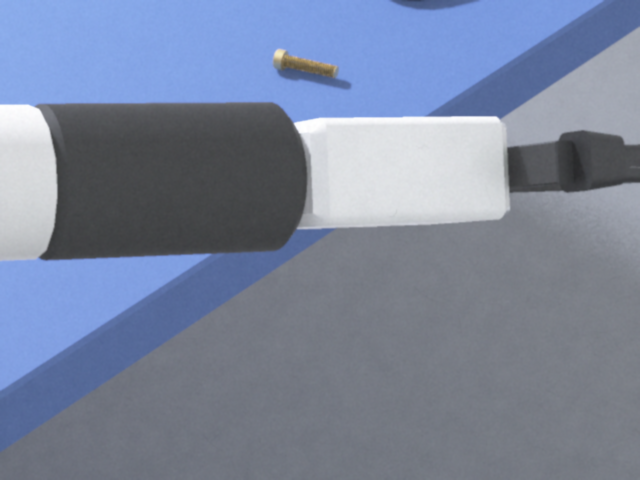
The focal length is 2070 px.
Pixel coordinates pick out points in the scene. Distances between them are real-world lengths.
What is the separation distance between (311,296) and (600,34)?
1130mm

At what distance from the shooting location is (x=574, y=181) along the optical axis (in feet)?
1.922

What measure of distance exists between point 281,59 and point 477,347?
112.3 cm

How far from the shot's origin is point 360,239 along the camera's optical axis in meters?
2.160

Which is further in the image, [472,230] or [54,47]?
[472,230]

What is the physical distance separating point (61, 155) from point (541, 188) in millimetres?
180

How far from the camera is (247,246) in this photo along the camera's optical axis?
58.3cm

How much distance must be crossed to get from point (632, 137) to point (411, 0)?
1325mm

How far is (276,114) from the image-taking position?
1.912ft

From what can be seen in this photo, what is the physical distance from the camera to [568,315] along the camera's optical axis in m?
2.062

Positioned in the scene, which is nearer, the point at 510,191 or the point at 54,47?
the point at 510,191

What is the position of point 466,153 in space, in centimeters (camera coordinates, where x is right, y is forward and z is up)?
(4.2, 59.6, 2.5)

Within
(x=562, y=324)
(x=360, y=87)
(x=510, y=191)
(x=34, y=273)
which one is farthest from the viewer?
(x=562, y=324)

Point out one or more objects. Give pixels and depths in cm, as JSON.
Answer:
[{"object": "bolt", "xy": [303, 64], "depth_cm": 93.7}]

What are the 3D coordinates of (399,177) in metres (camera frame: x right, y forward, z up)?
(0.022, 0.586, 0.018)

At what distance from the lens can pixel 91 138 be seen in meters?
0.553

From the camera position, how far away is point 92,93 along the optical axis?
0.937m

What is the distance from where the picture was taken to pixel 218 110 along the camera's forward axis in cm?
57.7
